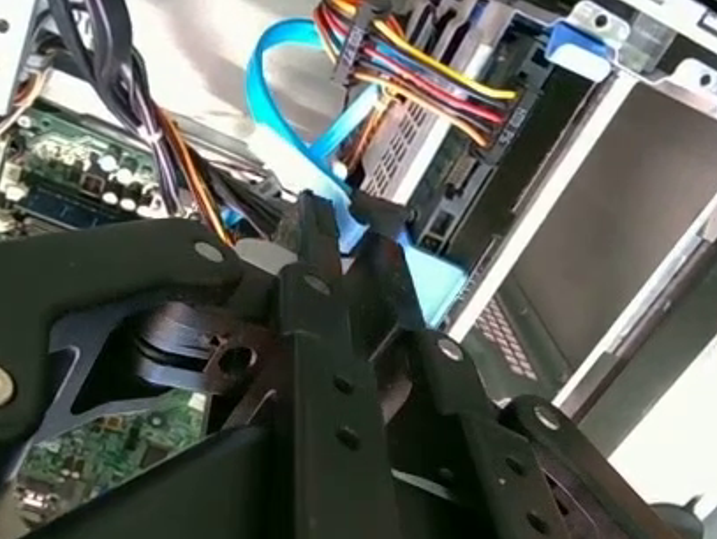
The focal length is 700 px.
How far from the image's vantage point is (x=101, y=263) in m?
0.093

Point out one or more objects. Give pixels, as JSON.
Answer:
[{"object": "blue data cable", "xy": [259, 87]}]

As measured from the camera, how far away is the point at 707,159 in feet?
0.807

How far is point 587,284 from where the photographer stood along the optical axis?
28.9 centimetres

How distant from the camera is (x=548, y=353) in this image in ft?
0.970

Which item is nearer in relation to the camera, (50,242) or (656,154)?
(50,242)

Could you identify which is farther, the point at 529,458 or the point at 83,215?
the point at 83,215

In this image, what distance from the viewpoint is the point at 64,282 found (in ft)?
0.280

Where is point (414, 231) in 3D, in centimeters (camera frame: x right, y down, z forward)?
(1.7, -1.2, 22.5)

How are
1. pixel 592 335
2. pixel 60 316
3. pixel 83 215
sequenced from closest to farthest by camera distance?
pixel 60 316 → pixel 592 335 → pixel 83 215

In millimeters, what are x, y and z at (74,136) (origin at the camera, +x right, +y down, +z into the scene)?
(-139, -65, 332)

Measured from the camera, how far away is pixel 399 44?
0.193 m

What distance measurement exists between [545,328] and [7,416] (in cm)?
26.8

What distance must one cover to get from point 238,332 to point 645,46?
6.02 inches

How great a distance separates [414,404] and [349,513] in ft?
0.140

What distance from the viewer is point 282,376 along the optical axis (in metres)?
0.095

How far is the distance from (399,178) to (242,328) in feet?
0.413

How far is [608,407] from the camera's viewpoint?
0.234 metres
